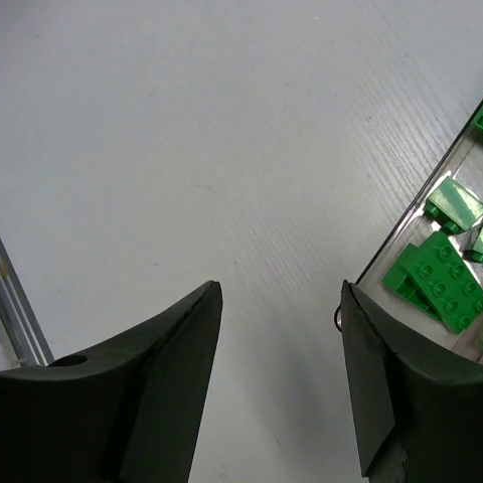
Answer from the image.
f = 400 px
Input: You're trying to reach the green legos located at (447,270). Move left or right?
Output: right
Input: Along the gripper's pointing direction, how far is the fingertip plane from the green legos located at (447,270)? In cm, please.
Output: 5.9 cm
